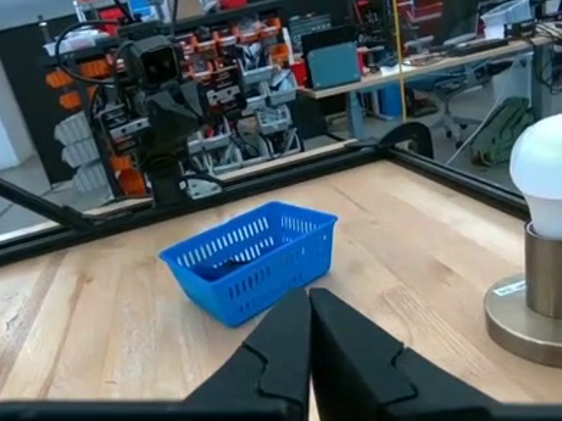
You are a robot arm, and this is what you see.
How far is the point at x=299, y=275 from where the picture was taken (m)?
0.44 m
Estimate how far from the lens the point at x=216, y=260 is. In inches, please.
19 in
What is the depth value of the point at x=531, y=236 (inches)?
12 in
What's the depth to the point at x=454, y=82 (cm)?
324 cm
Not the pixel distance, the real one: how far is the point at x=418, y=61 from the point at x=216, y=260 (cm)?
223 cm
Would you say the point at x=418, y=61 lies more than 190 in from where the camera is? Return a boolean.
false
